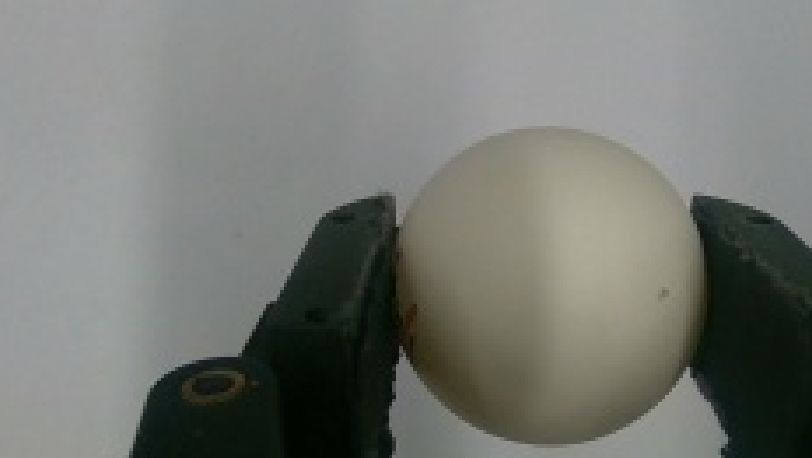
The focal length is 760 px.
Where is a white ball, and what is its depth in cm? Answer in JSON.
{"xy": [551, 249], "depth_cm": 7.6}
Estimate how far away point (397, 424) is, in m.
0.258
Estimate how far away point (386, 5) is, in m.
0.267
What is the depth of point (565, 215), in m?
0.078
